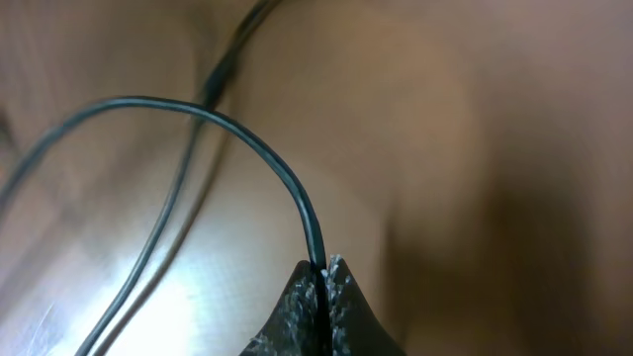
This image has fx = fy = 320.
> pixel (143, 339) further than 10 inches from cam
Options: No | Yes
No
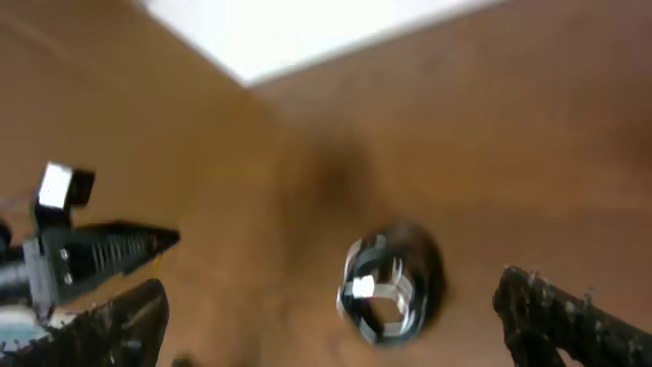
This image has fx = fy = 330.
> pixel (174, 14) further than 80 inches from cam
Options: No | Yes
No
